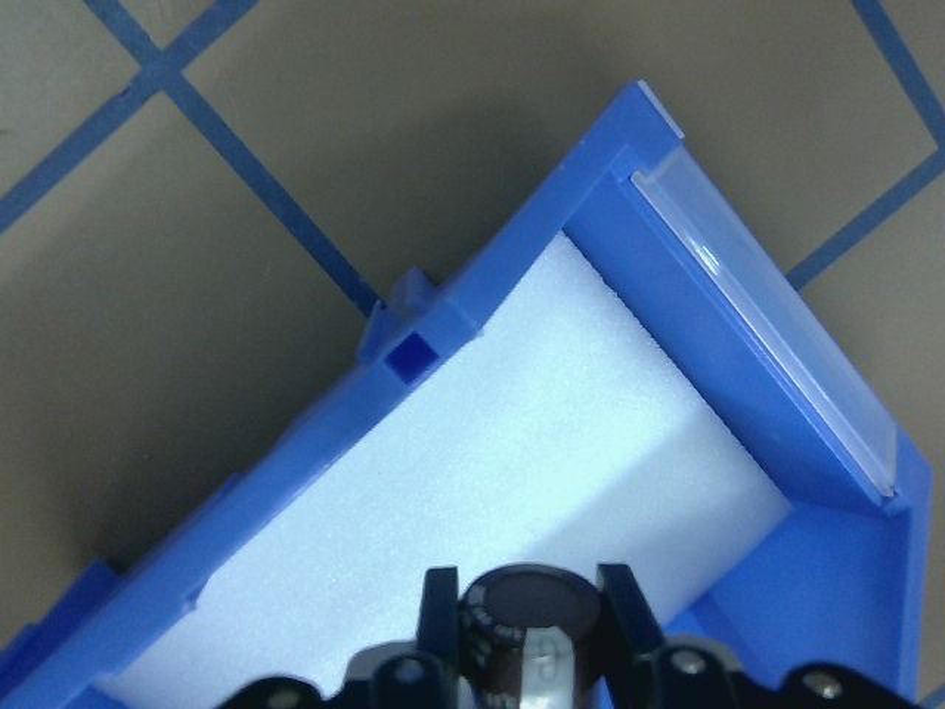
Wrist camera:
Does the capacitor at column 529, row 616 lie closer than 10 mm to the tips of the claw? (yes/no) No
